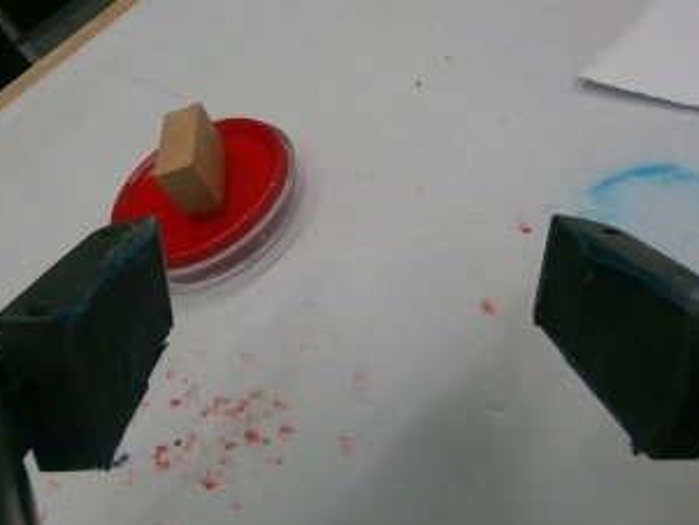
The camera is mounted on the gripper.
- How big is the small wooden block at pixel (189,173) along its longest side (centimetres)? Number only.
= 4.0
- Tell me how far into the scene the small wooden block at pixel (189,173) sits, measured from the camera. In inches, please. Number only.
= 6.5
